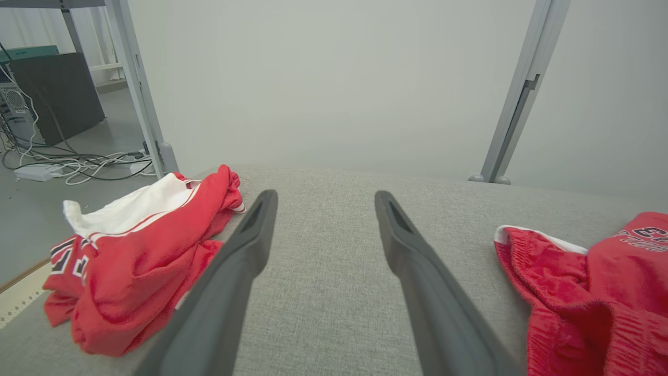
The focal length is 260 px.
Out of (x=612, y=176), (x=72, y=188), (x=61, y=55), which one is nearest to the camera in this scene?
(x=612, y=176)

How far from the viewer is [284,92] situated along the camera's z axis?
680 millimetres

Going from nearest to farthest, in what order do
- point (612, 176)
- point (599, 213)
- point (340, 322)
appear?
1. point (340, 322)
2. point (599, 213)
3. point (612, 176)

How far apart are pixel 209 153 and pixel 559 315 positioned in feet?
2.890

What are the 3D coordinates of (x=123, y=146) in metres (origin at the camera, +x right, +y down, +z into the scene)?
(-1.147, -0.194, 1.359)

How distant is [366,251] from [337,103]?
0.495m

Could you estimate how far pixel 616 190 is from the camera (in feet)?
2.101

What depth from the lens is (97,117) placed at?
1652mm

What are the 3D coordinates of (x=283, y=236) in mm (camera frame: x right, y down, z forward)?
(-54, 59, 277)

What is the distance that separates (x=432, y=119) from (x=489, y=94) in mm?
137

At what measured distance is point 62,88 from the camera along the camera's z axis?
1381mm

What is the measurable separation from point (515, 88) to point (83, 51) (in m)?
2.313

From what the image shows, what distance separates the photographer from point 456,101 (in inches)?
24.11

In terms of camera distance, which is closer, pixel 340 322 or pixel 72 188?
pixel 340 322

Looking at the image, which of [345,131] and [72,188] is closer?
[345,131]

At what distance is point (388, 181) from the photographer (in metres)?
0.395

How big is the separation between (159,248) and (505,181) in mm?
770

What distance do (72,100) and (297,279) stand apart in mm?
2047

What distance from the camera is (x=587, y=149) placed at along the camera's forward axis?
0.609 meters

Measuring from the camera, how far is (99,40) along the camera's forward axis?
8.267 feet

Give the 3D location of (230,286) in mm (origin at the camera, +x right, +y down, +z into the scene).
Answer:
(-27, 27, 66)

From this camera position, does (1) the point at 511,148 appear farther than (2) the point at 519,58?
Yes

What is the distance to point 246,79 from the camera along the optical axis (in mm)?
680
